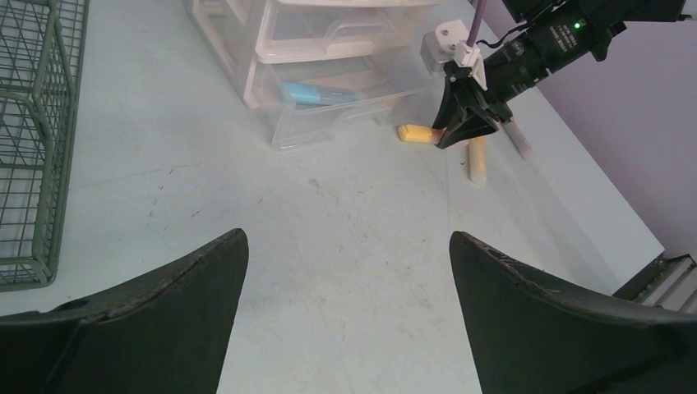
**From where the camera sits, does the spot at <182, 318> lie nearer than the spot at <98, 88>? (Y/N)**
Y

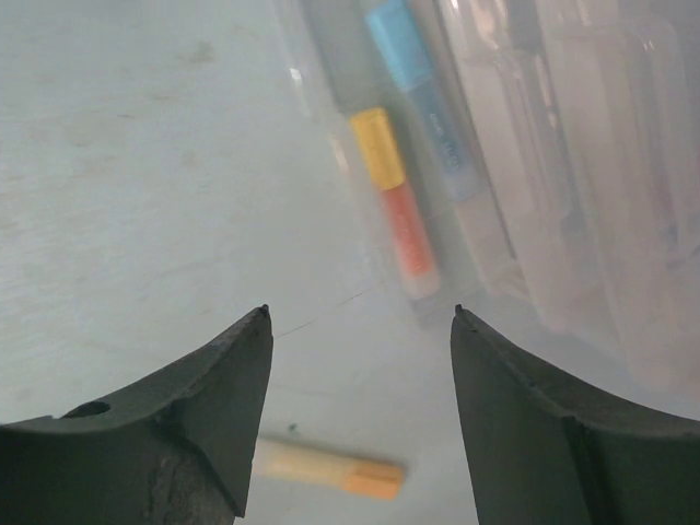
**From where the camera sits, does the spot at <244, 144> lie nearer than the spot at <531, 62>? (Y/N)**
N

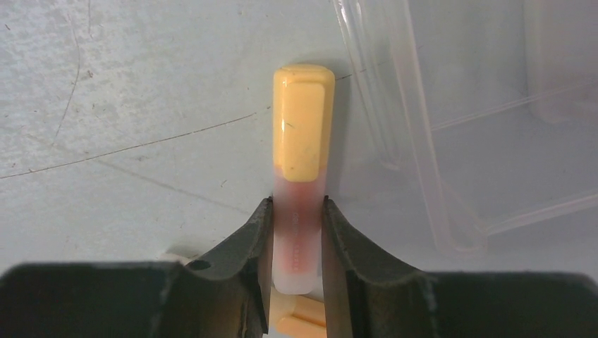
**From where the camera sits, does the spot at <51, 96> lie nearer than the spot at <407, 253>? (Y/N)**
Y

